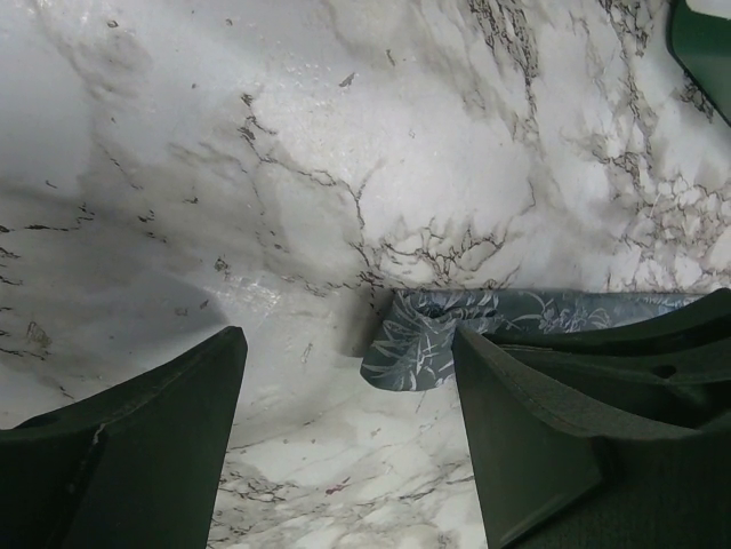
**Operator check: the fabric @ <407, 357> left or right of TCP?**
right

